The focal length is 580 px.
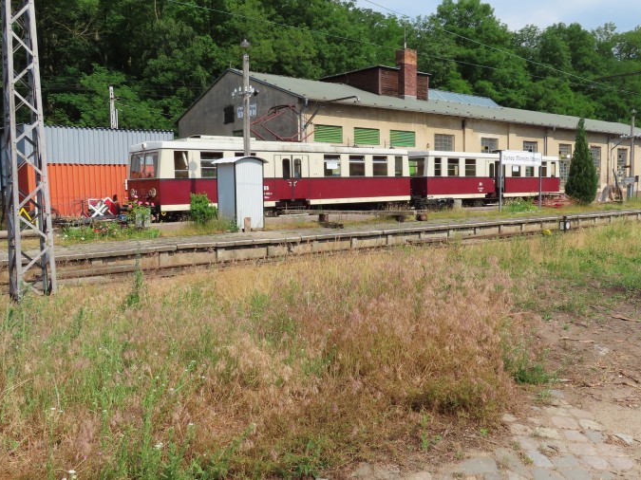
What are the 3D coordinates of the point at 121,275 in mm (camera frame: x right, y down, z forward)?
(-3504, 626, 10413)

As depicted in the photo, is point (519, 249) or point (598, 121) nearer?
point (519, 249)

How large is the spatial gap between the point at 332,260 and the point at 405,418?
5731mm

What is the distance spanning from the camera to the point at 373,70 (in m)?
33.4

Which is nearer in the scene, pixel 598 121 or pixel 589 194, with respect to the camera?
pixel 589 194

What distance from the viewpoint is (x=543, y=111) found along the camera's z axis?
53.6m

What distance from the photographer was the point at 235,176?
16.7m

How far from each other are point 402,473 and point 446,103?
3563 cm

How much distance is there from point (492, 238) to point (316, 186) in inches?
301

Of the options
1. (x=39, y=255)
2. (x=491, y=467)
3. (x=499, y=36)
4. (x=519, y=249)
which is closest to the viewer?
(x=491, y=467)

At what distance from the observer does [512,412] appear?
15.2 feet

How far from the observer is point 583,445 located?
4.09 metres

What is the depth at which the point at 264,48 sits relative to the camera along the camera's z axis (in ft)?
139

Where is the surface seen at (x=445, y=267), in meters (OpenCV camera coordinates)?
(1.66, 0.37, 7.61)

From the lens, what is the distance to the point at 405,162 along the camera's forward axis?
24.7 m

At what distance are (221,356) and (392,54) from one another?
5431 cm

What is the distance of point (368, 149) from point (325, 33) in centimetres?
2891

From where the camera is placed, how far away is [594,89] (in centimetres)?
6544

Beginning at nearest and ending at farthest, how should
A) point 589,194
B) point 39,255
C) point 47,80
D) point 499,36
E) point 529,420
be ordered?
point 529,420 → point 39,255 → point 589,194 → point 47,80 → point 499,36

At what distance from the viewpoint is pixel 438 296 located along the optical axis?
605cm

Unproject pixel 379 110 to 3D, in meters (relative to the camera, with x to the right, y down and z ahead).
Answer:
(3.15, -6.91, 30.89)

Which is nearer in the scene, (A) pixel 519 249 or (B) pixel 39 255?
(B) pixel 39 255

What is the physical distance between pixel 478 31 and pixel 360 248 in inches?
2215
